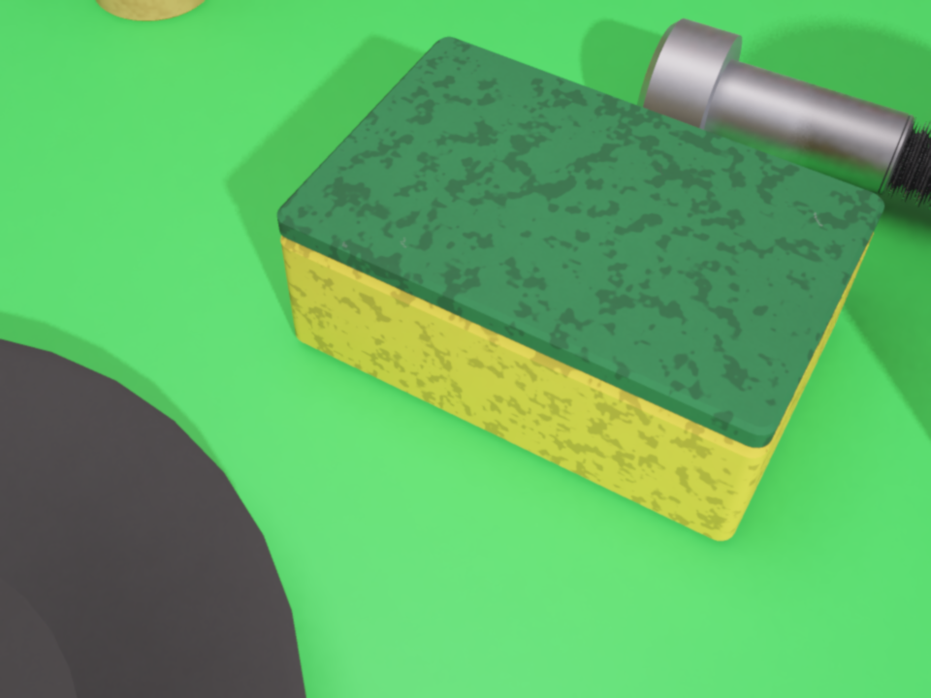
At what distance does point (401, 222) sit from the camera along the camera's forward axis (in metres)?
0.222

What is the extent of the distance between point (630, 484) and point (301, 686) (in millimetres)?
75

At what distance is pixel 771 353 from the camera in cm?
20.4

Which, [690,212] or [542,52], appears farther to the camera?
[542,52]

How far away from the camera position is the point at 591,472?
229 mm

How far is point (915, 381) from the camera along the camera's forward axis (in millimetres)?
250

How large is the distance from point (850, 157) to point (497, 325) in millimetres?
106

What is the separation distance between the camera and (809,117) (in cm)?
26.7

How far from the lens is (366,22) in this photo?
0.323 metres

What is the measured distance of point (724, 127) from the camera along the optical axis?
0.902ft

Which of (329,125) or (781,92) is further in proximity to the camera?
(329,125)

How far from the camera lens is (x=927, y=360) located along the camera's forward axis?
253 millimetres

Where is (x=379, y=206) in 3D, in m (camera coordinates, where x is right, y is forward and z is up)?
(-0.017, 0.224, 0.028)

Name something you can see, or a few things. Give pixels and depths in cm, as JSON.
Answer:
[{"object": "sponge", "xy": [577, 275], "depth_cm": 21.4}]

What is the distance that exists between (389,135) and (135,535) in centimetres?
9.3

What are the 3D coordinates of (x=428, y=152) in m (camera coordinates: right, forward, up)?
(-0.007, 0.234, 0.039)

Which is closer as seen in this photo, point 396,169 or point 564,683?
point 564,683

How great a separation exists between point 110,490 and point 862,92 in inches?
8.50
